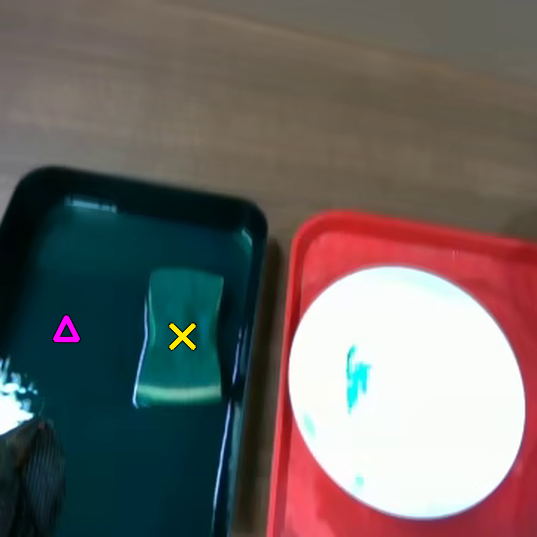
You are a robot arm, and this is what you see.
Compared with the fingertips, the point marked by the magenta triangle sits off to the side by 17.1 centimetres left.
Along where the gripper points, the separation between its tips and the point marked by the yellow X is 20.9 centimetres.
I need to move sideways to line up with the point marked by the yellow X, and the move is 8.4 centimetres left.
